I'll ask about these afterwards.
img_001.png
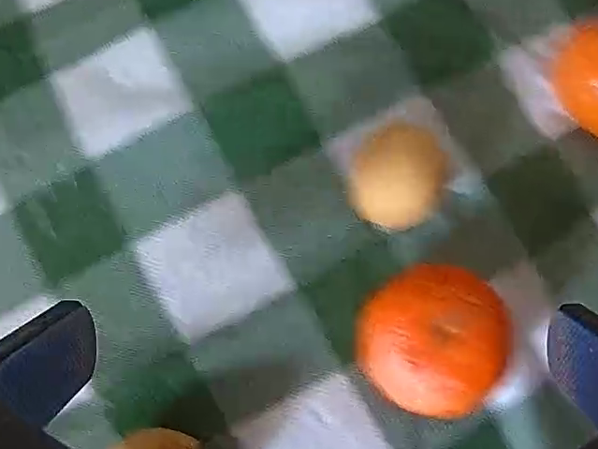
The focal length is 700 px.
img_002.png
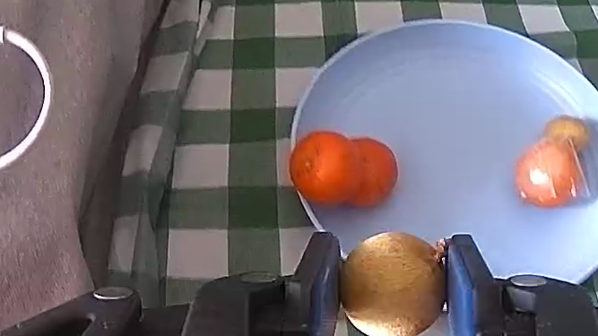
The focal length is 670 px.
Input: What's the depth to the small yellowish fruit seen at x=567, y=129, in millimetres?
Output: 391
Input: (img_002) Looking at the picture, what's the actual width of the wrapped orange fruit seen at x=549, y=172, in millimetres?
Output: 39
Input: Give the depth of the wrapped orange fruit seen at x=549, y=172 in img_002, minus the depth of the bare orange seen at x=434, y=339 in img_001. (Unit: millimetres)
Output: 206
